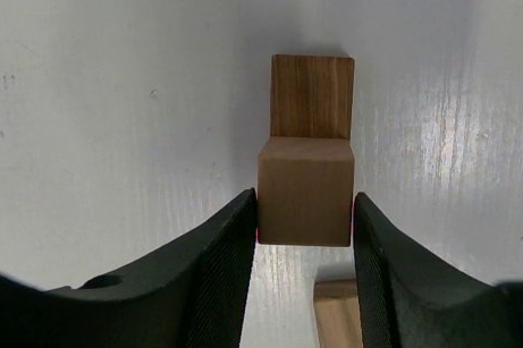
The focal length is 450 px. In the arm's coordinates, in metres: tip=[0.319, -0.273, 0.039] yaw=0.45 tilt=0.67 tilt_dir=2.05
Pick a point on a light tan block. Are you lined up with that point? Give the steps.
Light tan block: at (305, 172)
Where the gripper would land if lowered vertically: (302, 200)
Offset right in the picture: about 0.002 m
Offset up in the picture: about 0.013 m
Picture right, in the arm's axes = (cos(yaw), sin(yaw)) = (cos(0.45), sin(0.45)) = (0.900, 0.435)
Picture up, in the arm's axes = (-sin(yaw), cos(yaw)) = (-0.435, 0.900)
Move = offset right * picture right + offset up * picture up = 0.002 * (0.900, 0.435) + 0.013 * (-0.435, 0.900) = (-0.004, 0.013) m
New position = tip + move = (0.319, -0.273) + (-0.004, 0.013) = (0.315, -0.260) m
Length of the move = sqrt((-0.004)^2 + 0.013^2) = 0.014 m
Lined up (within 0.02 m)? 0.014 < 0.02, so yes
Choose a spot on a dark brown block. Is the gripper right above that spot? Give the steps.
Dark brown block: at (311, 105)
Where the gripper would land if lowered vertically: (302, 200)
Offset right in the picture: about 0.001 m
Offset up in the picture: about 0.030 m
Picture right, in the arm's axes = (cos(yaw), sin(yaw)) = (cos(0.45), sin(0.45)) = (0.900, 0.435)
Picture up, in the arm's axes = (-sin(yaw), cos(yaw)) = (-0.435, 0.900)
Move = offset right * picture right + offset up * picture up = 0.001 * (0.900, 0.435) + 0.030 * (-0.435, 0.900) = (-0.012, 0.027) m
New position = tip + move = (0.319, -0.273) + (-0.012, 0.027) = (0.307, -0.246) m
Length of the move = sqrt((-0.012)^2 + 0.027^2) = 0.030 m
Lined up (within 0.02 m)? 0.030 >= 0.02, so no
